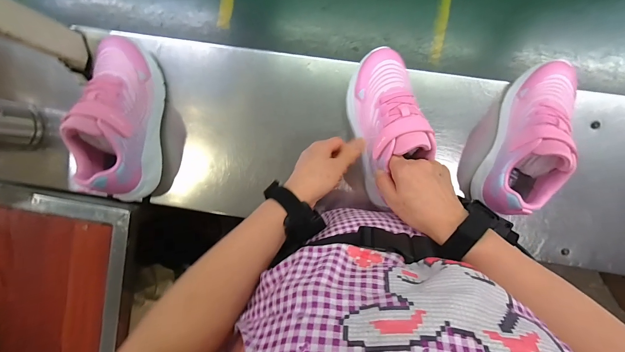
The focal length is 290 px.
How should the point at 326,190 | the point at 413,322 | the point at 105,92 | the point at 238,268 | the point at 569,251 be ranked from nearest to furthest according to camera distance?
1. the point at 413,322
2. the point at 238,268
3. the point at 326,190
4. the point at 105,92
5. the point at 569,251

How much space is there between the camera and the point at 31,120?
46.5cm

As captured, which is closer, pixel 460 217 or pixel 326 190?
pixel 460 217

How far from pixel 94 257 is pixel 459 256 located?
546 mm

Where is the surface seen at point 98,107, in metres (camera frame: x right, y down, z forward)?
(-0.279, -0.089, 0.377)

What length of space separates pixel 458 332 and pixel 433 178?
0.557 feet

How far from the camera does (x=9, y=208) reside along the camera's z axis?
1.550 feet

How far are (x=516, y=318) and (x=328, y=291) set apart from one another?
0.134 meters

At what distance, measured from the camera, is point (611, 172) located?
17.77 inches

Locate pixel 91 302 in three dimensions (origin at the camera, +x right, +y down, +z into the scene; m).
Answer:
(-0.374, 0.213, 0.488)

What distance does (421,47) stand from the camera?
1.534 feet

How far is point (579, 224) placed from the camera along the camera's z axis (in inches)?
18.17

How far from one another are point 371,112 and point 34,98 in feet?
2.145

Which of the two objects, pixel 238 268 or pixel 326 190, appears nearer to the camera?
pixel 238 268

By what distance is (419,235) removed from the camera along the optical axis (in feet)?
1.078

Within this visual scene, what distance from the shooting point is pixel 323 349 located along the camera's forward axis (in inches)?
7.10

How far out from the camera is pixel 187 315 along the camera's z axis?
0.247 meters

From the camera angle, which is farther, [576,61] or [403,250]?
[576,61]

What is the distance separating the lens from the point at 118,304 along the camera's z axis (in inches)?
18.07

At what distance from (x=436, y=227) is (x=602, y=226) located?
366 mm

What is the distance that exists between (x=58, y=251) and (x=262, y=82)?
431 millimetres

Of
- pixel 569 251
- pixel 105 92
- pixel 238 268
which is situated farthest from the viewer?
pixel 569 251

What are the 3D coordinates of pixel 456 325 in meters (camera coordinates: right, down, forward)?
(0.094, 0.097, 0.189)
